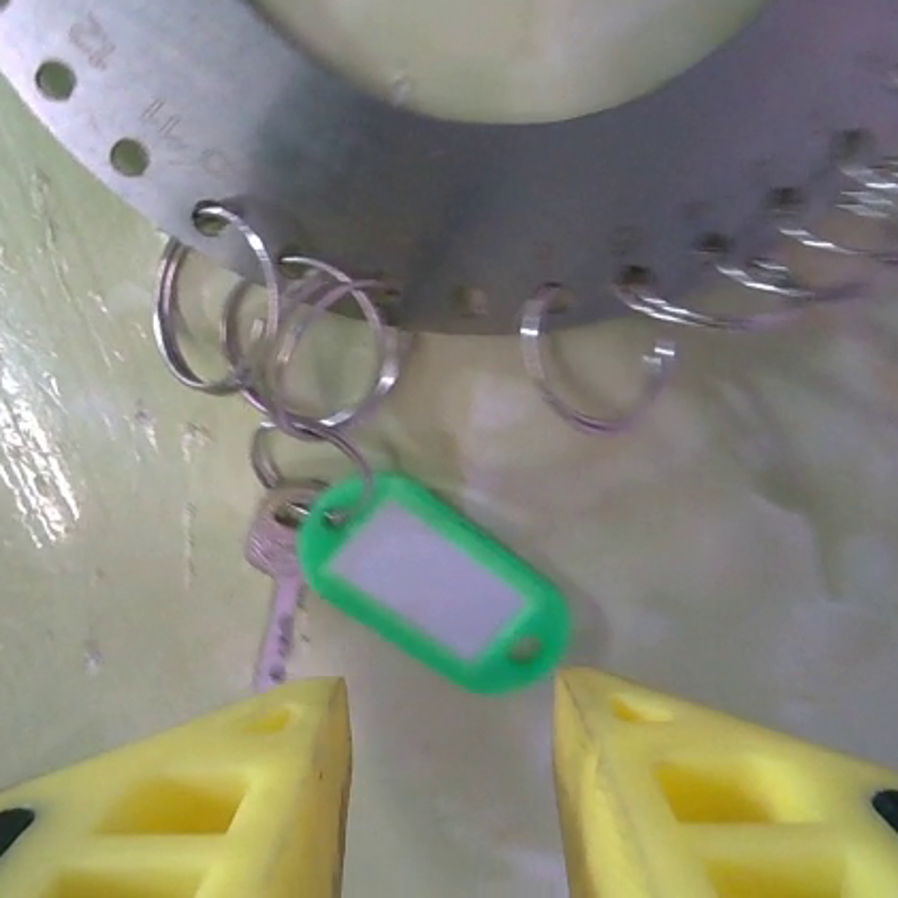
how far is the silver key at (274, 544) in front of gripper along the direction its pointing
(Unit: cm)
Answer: 3.2 cm
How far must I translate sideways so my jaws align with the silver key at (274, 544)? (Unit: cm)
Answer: left: 2.6 cm
